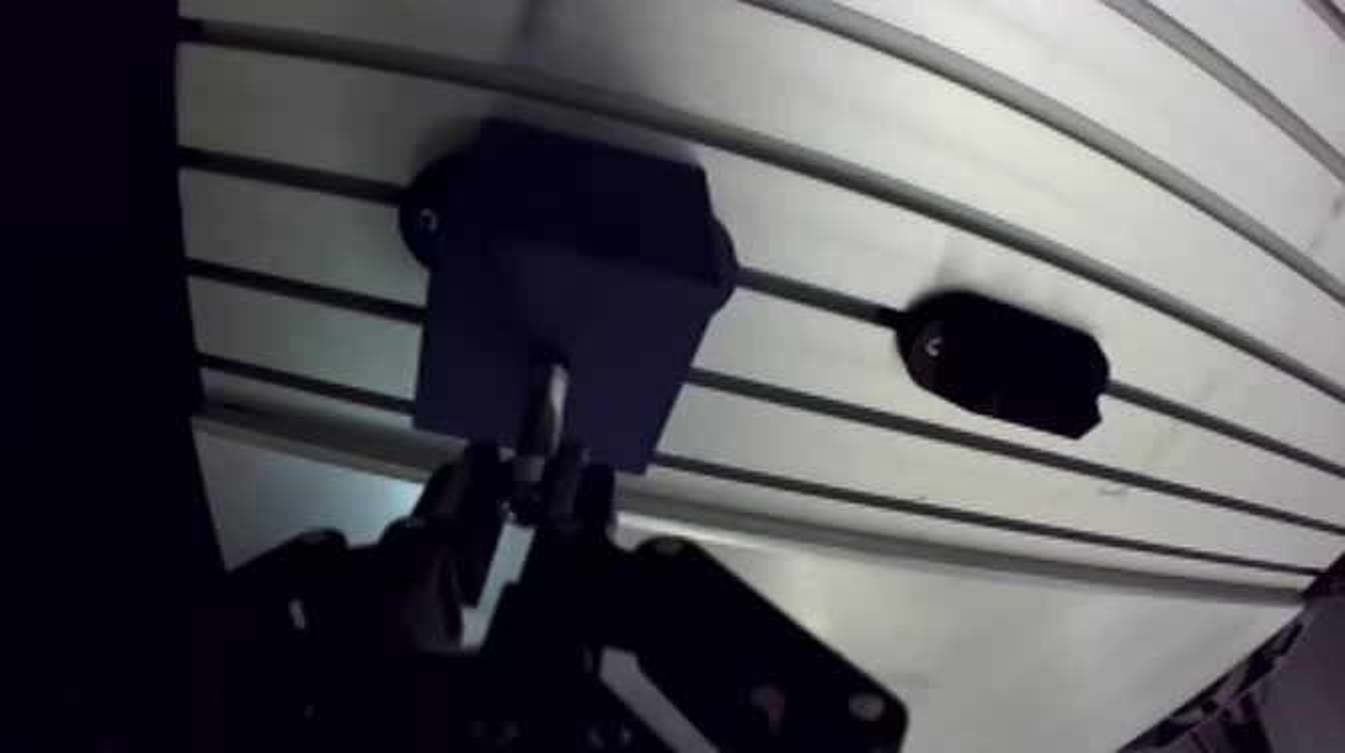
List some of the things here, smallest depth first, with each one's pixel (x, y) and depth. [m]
1. black plastic part: [983, 355]; 0.277 m
2. white slatted panel: [979, 661]; 0.463 m

